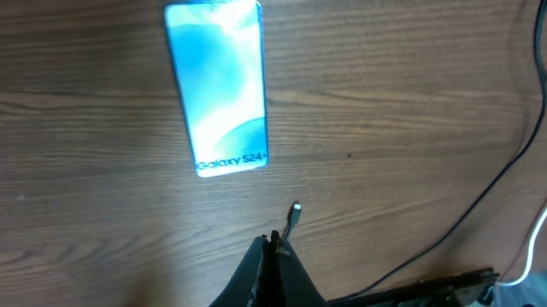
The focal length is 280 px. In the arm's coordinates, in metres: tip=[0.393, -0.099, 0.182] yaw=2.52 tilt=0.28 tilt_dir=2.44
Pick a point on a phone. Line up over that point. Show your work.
Phone: at (217, 85)
Spot straight below the gripper: (218, 102)
Gap right in the picture ≈ 0.000 m
Gap up in the picture ≈ 0.015 m
Picture right, in the arm's axes = (cos(yaw), sin(yaw)) = (cos(2.52), sin(2.52)) = (-0.813, 0.582)
Picture up, in the arm's axes = (-sin(yaw), cos(yaw)) = (-0.582, -0.813)
Move = gap right × picture right + gap up × picture up = 0.000 × (-0.813, 0.582) + 0.015 × (-0.582, -0.813) = (-0.009, -0.012) m
Goal = tip + move = (0.393, -0.099) + (-0.009, -0.012) = (0.384, -0.111) m
Length of the move = √((-0.009)² + (-0.012)²) = 0.015 m
Lined up before the move (within 0.02 m)? 0.015 < 0.02, so yes
